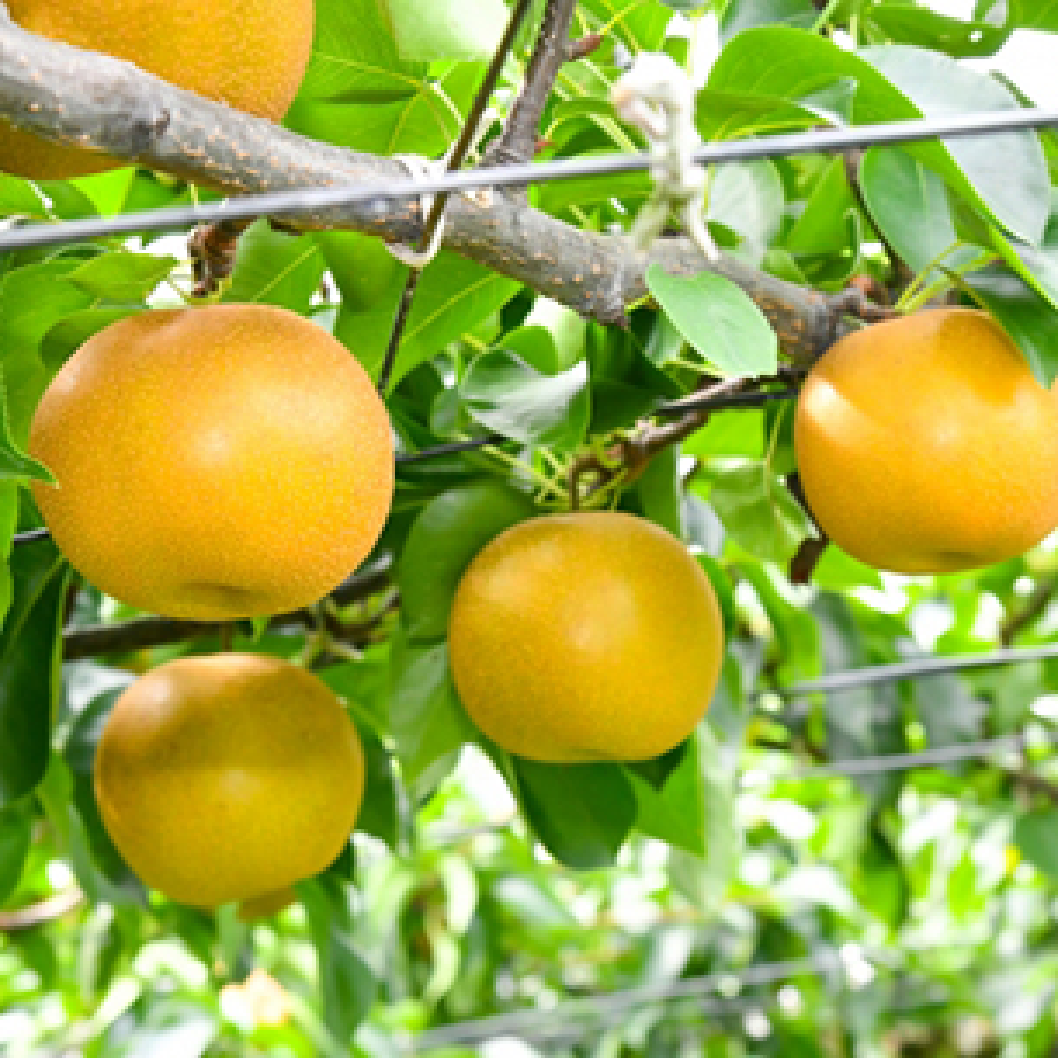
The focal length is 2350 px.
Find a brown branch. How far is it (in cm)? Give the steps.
Location: (646, 445)
Edges: (570, 494), (754, 379)
Span in the image = √((754 - 570)² + (494 - 379)²) = 217 px
Physical span ≈ 7.1 cm
Distance from the camera = focal length · physical span / span in the image = 2350 · 7.1 / 217 = 76.9 cm
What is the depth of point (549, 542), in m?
0.713
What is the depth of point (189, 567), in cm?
58.6
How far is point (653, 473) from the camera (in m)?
0.778
